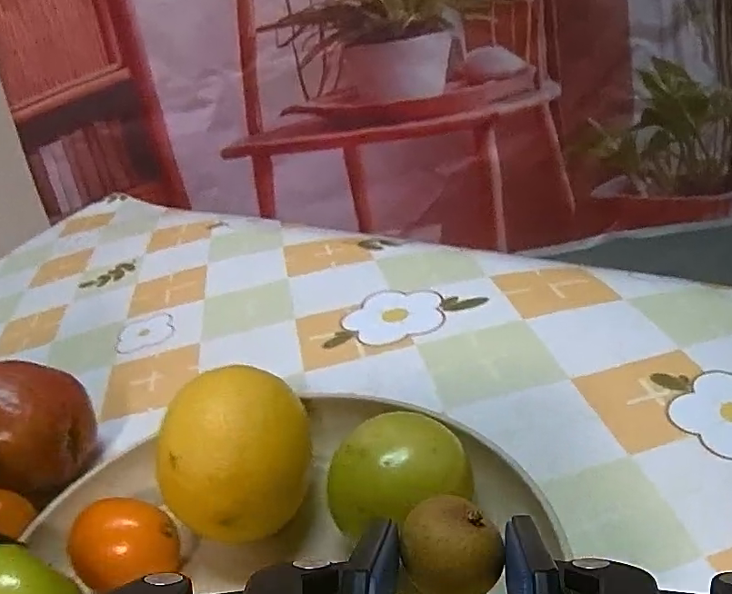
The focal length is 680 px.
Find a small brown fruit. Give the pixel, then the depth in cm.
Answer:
[452, 549], 13.5 cm

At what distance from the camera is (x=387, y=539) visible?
125 mm

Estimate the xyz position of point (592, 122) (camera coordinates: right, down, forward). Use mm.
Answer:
(319, -259, 921)

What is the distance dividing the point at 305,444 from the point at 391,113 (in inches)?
29.05

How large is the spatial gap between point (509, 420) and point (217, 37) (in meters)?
0.721

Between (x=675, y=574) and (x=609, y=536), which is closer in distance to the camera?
(x=675, y=574)

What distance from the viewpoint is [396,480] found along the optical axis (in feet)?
0.627

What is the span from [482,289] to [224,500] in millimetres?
208

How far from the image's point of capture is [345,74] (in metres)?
0.863

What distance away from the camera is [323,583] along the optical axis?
10.1 centimetres

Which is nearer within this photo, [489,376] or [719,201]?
[489,376]

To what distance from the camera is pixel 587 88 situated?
0.897 metres

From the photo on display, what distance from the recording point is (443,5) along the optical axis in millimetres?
828

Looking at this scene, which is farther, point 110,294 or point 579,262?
point 579,262

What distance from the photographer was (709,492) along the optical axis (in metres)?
0.207

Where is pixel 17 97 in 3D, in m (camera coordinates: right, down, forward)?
(-0.477, -0.279, 0.810)

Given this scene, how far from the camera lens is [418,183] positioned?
94.0cm

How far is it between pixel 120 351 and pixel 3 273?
27.4 cm
